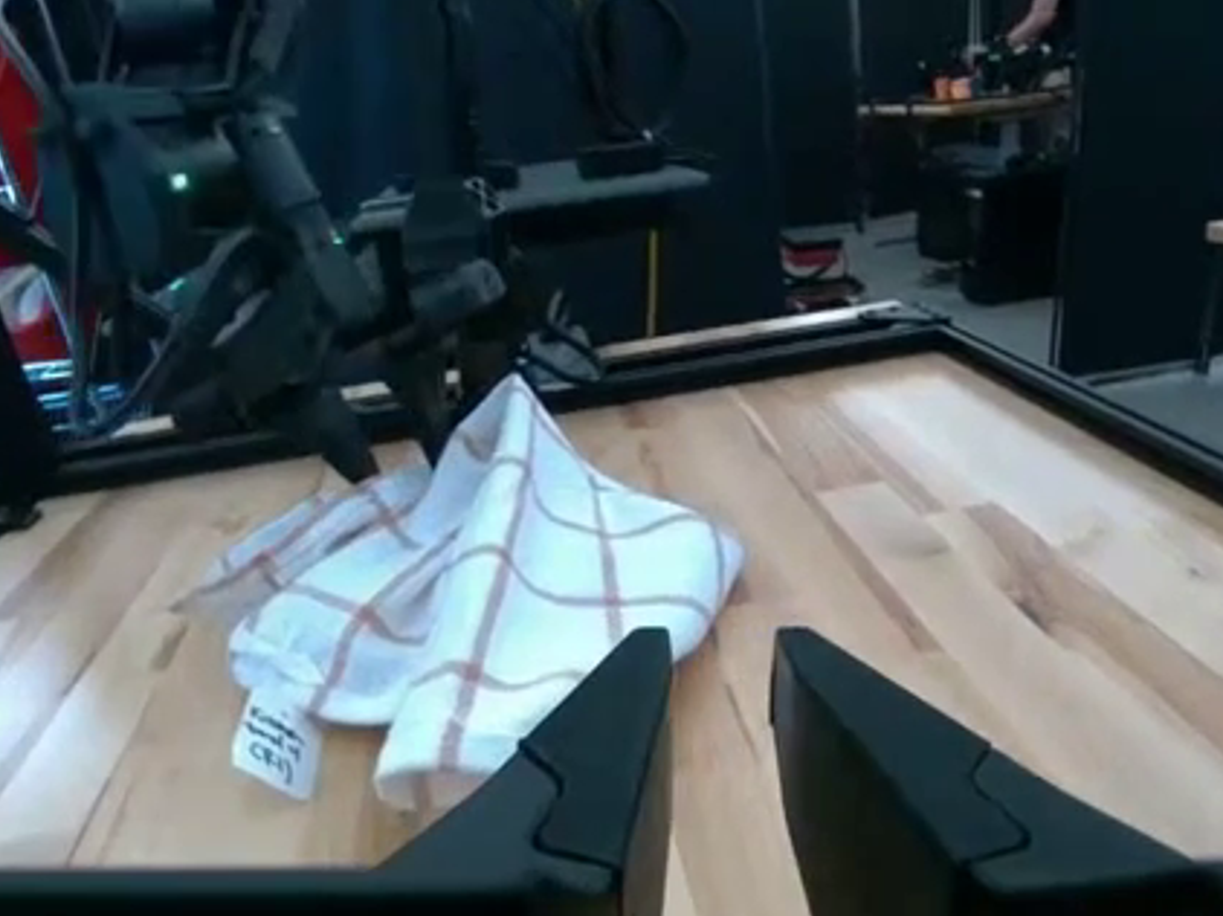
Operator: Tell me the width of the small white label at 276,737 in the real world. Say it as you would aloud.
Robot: Three centimetres
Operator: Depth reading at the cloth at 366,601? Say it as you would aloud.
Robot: Forty-four centimetres
